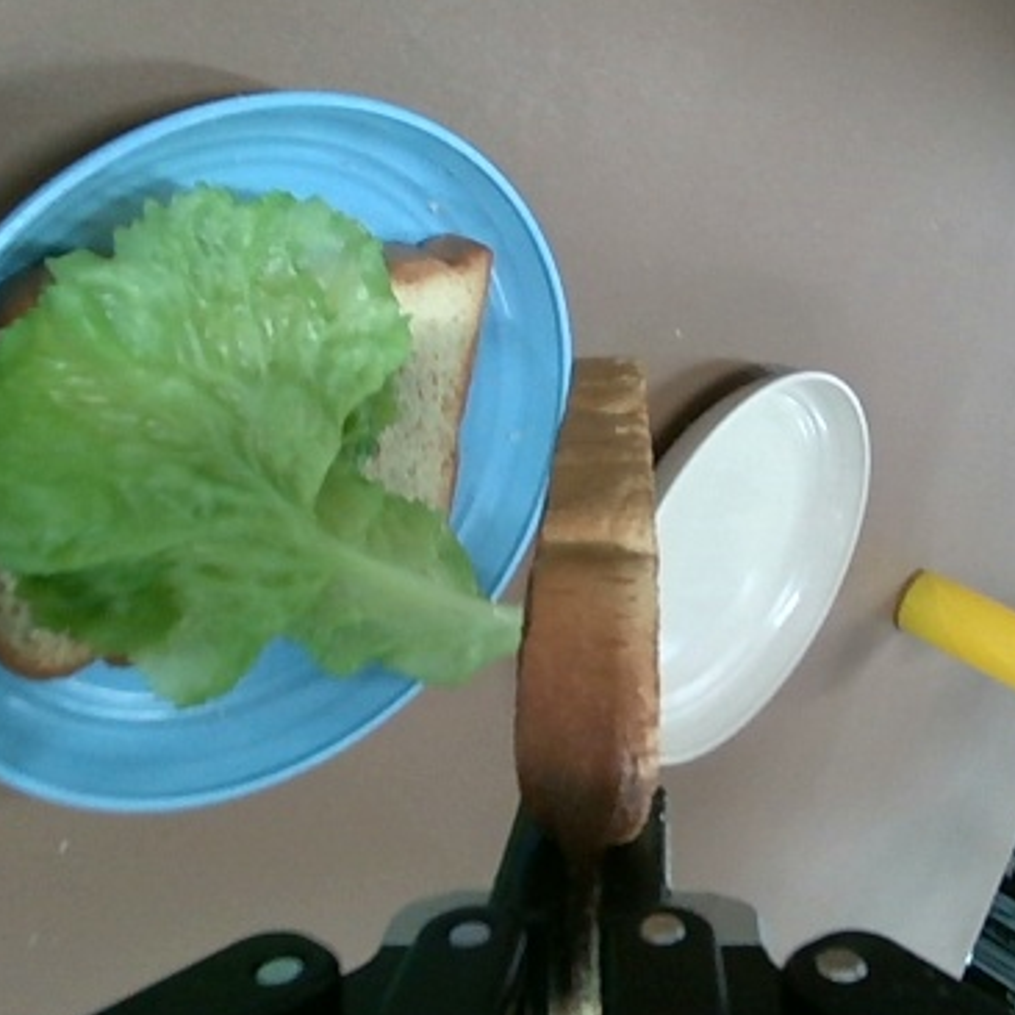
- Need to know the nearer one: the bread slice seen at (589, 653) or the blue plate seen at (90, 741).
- The bread slice.
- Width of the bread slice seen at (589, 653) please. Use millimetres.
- About 17 millimetres.
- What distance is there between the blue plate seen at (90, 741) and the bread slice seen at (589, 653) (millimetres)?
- About 212 millimetres.
